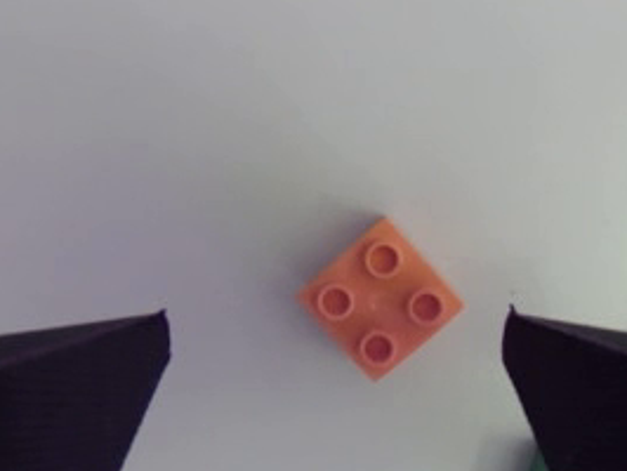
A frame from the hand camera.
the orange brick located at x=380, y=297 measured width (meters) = 0.03
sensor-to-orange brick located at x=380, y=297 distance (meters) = 0.13
